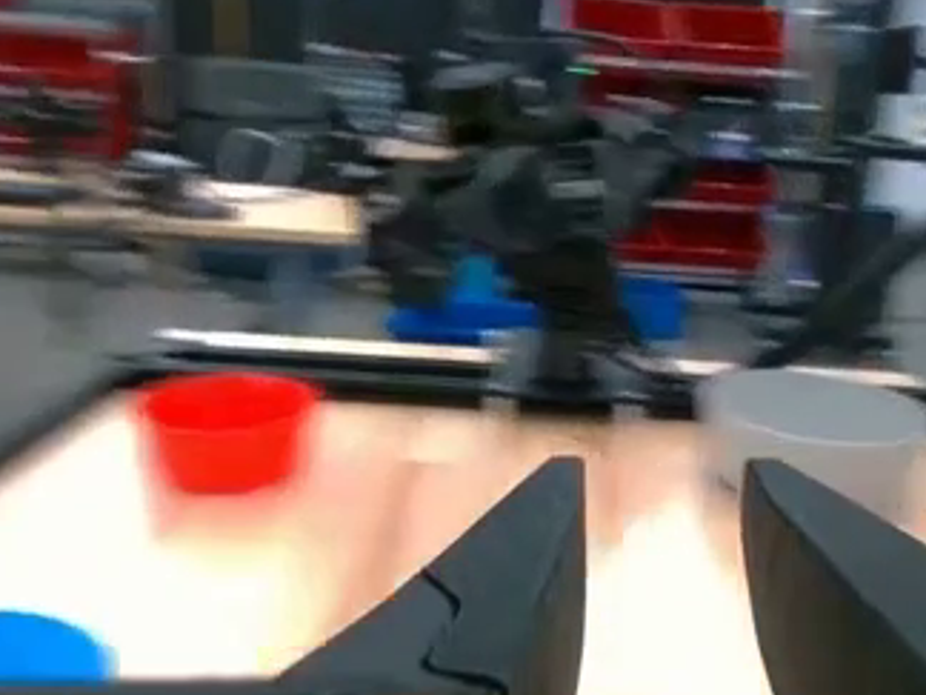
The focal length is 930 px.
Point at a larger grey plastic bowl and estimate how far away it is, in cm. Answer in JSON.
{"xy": [810, 413], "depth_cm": 73.1}
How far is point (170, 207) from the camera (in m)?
2.27
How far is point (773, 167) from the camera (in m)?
4.19
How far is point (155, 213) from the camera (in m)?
2.20
